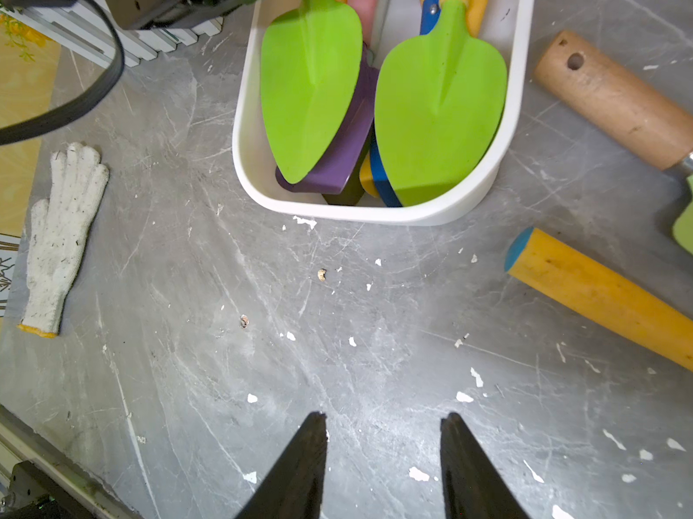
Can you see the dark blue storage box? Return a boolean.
false

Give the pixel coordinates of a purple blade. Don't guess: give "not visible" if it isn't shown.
(350, 145)

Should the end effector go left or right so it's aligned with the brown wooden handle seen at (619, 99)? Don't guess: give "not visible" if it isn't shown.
Looks like right.

